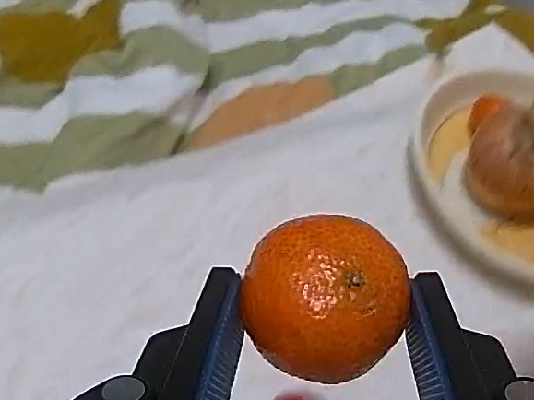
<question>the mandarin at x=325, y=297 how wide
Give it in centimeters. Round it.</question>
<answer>Approximately 3cm.</answer>
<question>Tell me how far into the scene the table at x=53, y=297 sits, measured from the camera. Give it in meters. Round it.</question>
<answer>0.29m or so.</answer>
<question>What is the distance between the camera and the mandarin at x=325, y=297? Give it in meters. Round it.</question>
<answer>It's about 0.10m away.</answer>
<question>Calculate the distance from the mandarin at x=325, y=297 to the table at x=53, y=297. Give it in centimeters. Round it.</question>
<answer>Approximately 25cm.</answer>
